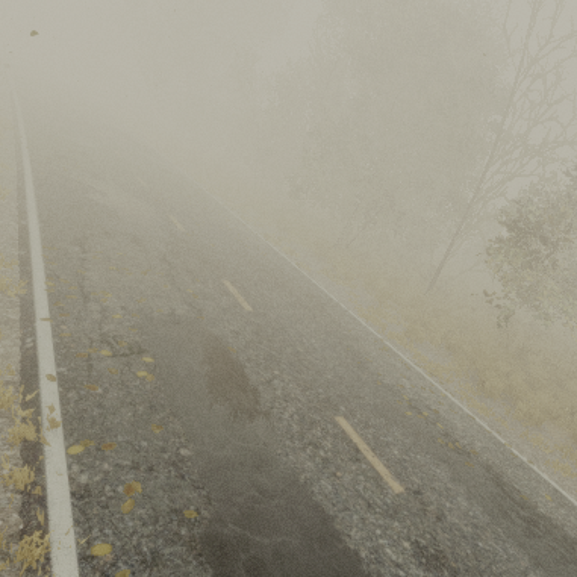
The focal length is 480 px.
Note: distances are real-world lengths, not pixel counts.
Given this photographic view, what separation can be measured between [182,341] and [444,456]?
4360 millimetres

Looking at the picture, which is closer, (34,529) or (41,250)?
(34,529)

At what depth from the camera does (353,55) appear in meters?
22.6

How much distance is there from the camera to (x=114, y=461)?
522 cm

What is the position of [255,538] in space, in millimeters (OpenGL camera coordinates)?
(-264, -2278, -4793)

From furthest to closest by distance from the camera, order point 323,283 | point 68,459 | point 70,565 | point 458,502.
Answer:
point 323,283 → point 458,502 → point 68,459 → point 70,565

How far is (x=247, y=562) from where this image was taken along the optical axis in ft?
14.9

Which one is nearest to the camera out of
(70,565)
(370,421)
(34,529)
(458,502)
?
(70,565)

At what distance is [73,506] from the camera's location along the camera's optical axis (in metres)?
4.62

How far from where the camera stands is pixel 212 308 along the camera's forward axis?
9.54 metres

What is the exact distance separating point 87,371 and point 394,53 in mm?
22053

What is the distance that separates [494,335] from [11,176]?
607 inches

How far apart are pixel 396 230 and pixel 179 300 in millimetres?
16763

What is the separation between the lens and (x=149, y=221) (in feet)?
45.0

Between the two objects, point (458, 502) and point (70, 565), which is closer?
point (70, 565)

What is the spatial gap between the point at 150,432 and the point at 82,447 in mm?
709

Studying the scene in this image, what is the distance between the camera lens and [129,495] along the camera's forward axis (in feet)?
15.9

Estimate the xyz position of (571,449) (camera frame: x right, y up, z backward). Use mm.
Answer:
(5796, -3263, -9518)

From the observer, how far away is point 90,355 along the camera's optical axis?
683cm

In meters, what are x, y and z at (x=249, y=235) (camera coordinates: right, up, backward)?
(-1.27, 1.90, -17.10)

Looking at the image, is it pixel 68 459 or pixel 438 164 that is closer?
pixel 68 459

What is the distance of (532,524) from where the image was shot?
642 centimetres
